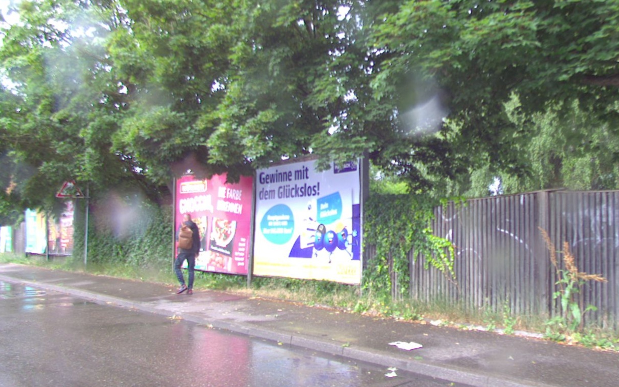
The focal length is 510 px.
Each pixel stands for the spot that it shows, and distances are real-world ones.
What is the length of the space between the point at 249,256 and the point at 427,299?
17.5ft

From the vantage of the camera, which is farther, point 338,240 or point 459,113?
point 338,240

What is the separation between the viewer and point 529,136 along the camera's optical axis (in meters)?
8.73

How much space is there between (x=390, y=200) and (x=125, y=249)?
37.3ft

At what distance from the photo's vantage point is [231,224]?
1313cm

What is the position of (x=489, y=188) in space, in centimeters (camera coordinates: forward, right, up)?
(2868, 1051, 32)

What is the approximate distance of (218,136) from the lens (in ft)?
32.8

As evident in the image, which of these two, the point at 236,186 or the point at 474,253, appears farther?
the point at 236,186

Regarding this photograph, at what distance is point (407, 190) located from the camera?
12463 millimetres

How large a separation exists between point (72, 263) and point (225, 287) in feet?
37.0

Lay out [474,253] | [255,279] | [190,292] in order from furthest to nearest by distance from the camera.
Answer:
[255,279] → [190,292] → [474,253]

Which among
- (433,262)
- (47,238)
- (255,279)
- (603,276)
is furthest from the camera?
(47,238)

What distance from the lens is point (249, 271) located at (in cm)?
1225

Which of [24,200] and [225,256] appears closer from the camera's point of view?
[225,256]

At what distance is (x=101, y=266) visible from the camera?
17.8 m

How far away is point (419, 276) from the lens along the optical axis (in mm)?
8717

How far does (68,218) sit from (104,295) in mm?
10786

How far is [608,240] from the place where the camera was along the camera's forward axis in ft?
21.0

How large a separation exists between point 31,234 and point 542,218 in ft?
84.1

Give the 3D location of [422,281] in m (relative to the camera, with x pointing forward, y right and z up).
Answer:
(8.61, 1.97, -1.49)

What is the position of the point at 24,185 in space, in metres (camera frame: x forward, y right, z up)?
(17.91, -9.28, 0.20)

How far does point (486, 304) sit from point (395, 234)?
210cm

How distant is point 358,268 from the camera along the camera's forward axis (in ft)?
31.6
